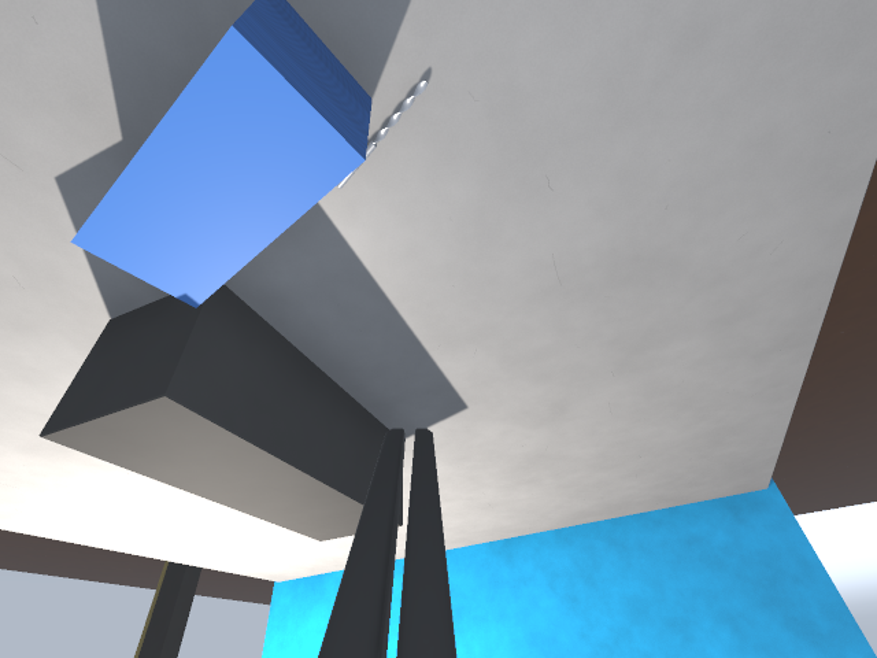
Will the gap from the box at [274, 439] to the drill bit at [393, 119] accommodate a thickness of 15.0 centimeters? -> no
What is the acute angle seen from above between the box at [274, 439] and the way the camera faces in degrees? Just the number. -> 19
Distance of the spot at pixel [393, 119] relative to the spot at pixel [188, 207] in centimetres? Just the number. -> 8.7
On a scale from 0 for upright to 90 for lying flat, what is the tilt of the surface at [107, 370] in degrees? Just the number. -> 0
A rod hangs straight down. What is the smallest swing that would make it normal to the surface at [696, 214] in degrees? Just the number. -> 0
